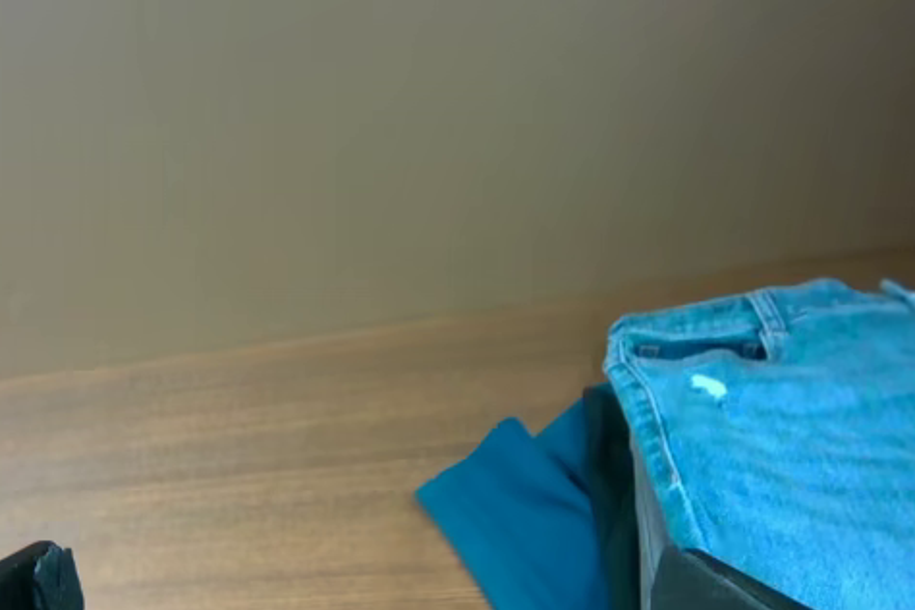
Q: The teal-blue cloth at (508, 500) sits on which side of the fingers, left or right?
A: right
Q: Should the hand be moved left or right to match up with the light blue denim jeans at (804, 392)?
A: I'm going with right.
Q: How far forward, along the gripper's axis, is the teal-blue cloth at (508, 500) from the tips of the jaws (centimeters)? Round it.
A: Estimated 21 cm.
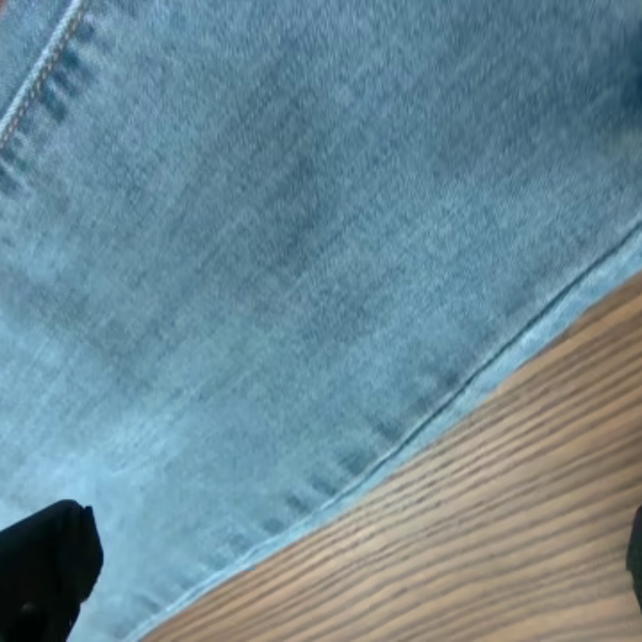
Q: The light blue denim jeans at (268, 211) sit on which side of the fingers, left or right?
A: left
Q: How far forward, along the gripper's axis, is the light blue denim jeans at (268, 211) from the tips of the jaws (centimeters)? Round it.
A: Estimated 7 cm.
